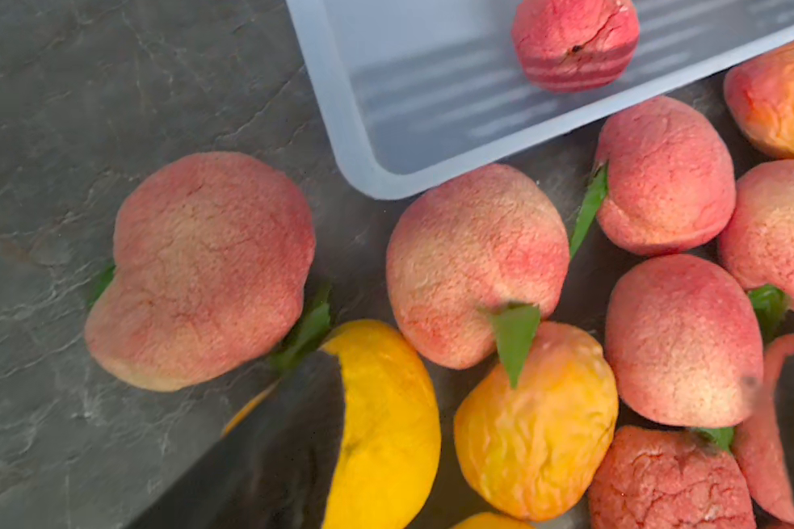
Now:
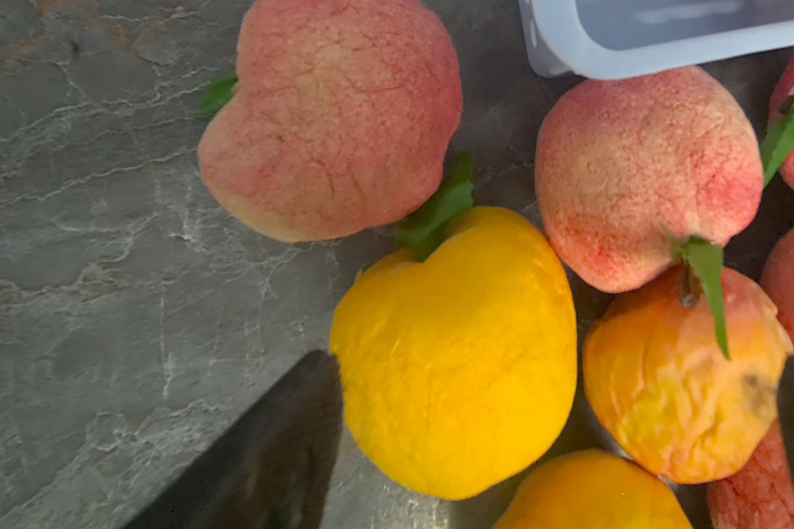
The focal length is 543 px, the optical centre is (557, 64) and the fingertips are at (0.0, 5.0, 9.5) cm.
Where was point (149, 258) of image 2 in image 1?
[53, 442]
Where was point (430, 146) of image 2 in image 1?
[283, 281]
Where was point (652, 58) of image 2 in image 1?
[444, 171]
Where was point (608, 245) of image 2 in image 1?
[437, 326]
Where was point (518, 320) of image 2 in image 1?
[364, 405]
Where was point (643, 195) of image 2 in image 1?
[455, 279]
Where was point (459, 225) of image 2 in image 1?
[320, 341]
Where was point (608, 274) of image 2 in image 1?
[446, 351]
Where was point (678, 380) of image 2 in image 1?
[511, 425]
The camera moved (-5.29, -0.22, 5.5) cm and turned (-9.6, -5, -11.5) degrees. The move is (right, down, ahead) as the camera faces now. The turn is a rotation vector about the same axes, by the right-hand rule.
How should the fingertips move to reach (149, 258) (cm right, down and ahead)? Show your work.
Match in image 1: (53, 442)
Lens distortion: small, but non-square pixels can throw off triangulation
Depth by eye ≈ 17.5 cm
Right of the camera ≈ -13.2 cm
Down from the camera ≈ 5.8 cm
From the fingertips = (right, down, depth) - fingertips = (-13.2, 5.8, 17.5) - (0.0, 5.0, 9.5) = (-13.2, 0.8, 8.0) cm
Between the fingers? no
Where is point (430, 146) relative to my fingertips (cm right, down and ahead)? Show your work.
Match in image 1: (283, 281)
Lens distortion: small
With the camera's turn undone = (283, 281) rotated by (9.6, 5, 11.5) degrees = (324, 127)
Shift in x = 324 - 430 = -106 px
Pixels from centre = 324 - 557 = -233 px
Depth = (focal length × move right - pixels from centre × move ahead) / shift = (543 × (-5.29) - (-233) × 5.5) / (-106) = (-2872.47 - (-1281.5)) / (-106) = -1590.97 / (-106) = 15.0 cm
Right of the camera ≈ -3.5 cm
Down from the camera ≈ 2.1 cm
From the fingertips = (right, down, depth) - fingertips = (-3.5, 2.1, 15.0) - (0.0, 5.0, 9.5) = (-3.5, -2.9, 5.5) cm
Between the fingers? no
